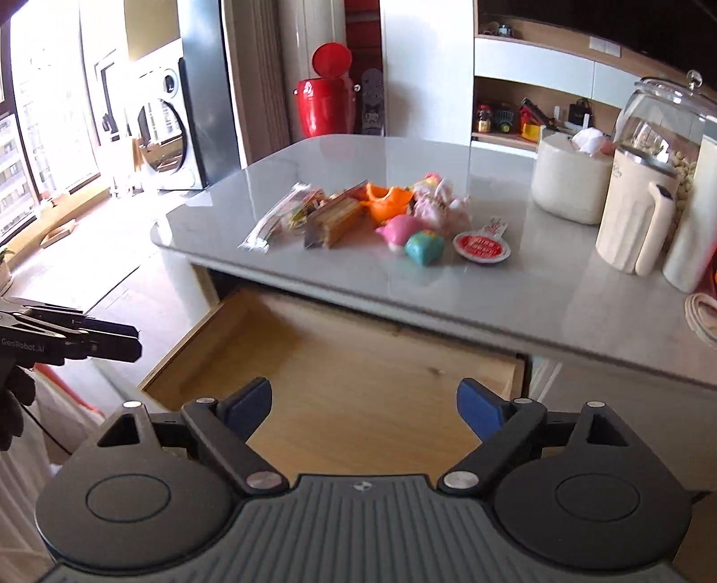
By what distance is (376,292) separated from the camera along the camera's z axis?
29.9cm

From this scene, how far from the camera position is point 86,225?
1.641 meters

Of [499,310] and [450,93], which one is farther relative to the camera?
[450,93]

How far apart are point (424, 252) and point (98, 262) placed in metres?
1.591

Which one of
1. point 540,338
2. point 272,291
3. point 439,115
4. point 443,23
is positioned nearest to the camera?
point 540,338

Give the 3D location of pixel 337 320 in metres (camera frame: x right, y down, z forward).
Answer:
(-0.035, 0.020, 0.422)

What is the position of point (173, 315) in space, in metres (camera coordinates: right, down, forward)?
(-0.570, 0.030, 0.885)

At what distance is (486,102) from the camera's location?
1375 millimetres

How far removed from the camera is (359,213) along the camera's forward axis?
37.9 cm

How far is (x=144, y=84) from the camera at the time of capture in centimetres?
136.9

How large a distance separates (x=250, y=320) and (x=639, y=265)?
54.0cm

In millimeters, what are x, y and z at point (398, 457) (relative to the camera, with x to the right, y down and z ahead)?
(35, 163, 334)

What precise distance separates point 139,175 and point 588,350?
8.507 ft

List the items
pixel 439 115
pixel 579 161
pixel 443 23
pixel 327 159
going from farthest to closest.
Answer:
pixel 439 115 → pixel 443 23 → pixel 327 159 → pixel 579 161

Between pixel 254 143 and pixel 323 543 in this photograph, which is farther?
pixel 254 143

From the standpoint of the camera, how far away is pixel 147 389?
1.135ft

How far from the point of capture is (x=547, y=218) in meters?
0.406

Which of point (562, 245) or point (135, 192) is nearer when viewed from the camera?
point (562, 245)

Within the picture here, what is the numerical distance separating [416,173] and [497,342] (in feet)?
1.217

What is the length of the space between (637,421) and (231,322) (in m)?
0.539

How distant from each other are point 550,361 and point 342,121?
1.358 metres

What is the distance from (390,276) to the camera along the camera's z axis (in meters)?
0.316

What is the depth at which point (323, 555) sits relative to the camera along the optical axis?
0.127ft
